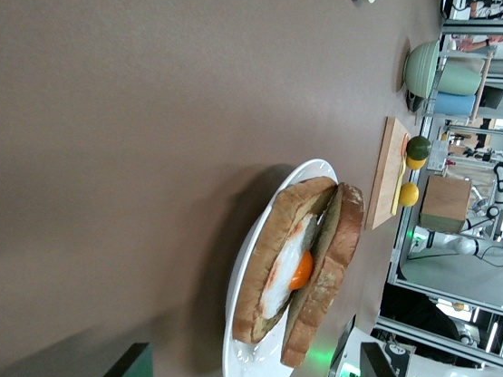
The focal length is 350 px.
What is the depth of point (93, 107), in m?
0.142
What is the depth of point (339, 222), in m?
0.251
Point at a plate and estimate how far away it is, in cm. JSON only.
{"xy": [255, 373], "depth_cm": 30.7}
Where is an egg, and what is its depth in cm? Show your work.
Location: (299, 240)
Edge pixels: (266, 318), (317, 218)
Apparent size = √((317 − 266)² + (318 − 218)²) = 112 px
True size ≈ 8.9 cm
Distance from the camera = focal length × true size / apparent size = 350 × 8.9 / 112 = 27.8 cm
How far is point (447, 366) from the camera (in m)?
0.773
